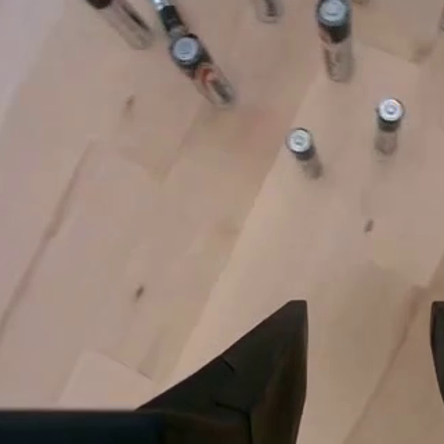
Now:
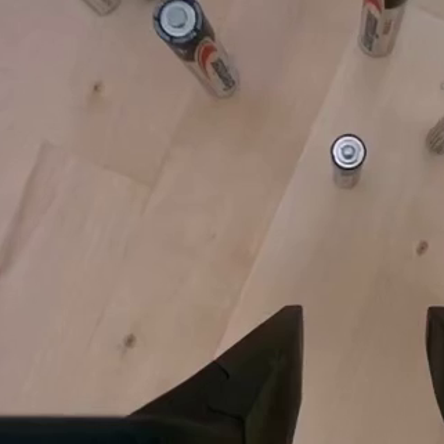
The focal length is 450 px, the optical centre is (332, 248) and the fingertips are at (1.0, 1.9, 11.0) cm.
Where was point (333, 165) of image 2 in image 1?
[291, 153]
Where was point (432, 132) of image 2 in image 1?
[378, 137]
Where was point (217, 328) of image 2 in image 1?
[207, 285]
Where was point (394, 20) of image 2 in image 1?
[343, 52]
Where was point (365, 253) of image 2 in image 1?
[325, 229]
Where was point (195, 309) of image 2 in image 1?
[190, 270]
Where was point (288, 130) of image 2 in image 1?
[270, 134]
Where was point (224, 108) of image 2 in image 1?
[222, 117]
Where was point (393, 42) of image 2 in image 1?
[351, 70]
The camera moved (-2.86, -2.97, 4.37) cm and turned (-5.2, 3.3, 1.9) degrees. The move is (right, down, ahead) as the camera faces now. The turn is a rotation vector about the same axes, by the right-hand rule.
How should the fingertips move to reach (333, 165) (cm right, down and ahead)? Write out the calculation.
Match in image 1: (291, 153)
Lens distortion: small
Without the rotation = (291, 153) rotated by (5.2, -3.3, -1.9) degrees = (259, 110)
Parallax in x = 259 - 333 = -74 px
Pixels from centre = 259 - 332 = -73 px
Depth = (focal length × move right - pixels from centre × move ahead) / parallax = (450 × (-2.86) - (-73) × 4.37) / (-74) = (-1287 - (-319.01)) / (-74) = -967.99 / (-74) = 13.1 cm
Right of the camera = (x - centre x) × depth / focal length = (333 - 332) × 13.1 / 450 = 0.0 cm
Down from the camera = (y - centre y) × depth / focal length = (165 - 248) × 13.1 / 450 = -2.4 cm
Offset = (right, down, depth) - fingertips = (0.0, -2.4, 13.1) - (1.0, 1.9, 11.0) = (-1.0, -4.3, 2.1) cm
Between the fingers? no
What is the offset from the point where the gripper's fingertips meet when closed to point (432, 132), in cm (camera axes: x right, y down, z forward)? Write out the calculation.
Match in image 1: (378, 137)
Lens distortion: small
Without the rotation = (378, 137) rotated by (5.2, -3.3, -1.9) degrees = (348, 92)
Parallax in x = 348 - 432 = -84 px
Pixels from centre = 348 - 332 = 16 px
Depth = (focal length × move right - pixels from centre × move ahead) / parallax = (450 × (-2.86) - 16 × 4.37) / (-84) = (-1287 - 69.92) / (-84) = -1356.92 / (-84) = 16.2 cm
Right of the camera = (x - centre x) × depth / focal length = (432 - 332) × 16.2 / 450 = 3.6 cm
Down from the camera = (y - centre y) × depth / focal length = (132 - 248) × 16.2 / 450 = -4.2 cm
Offset = (right, down, depth) - fingertips = (3.6, -4.2, 16.2) - (1.0, 1.9, 11.0) = (2.6, -6.1, 5.2) cm
Between the fingers? no
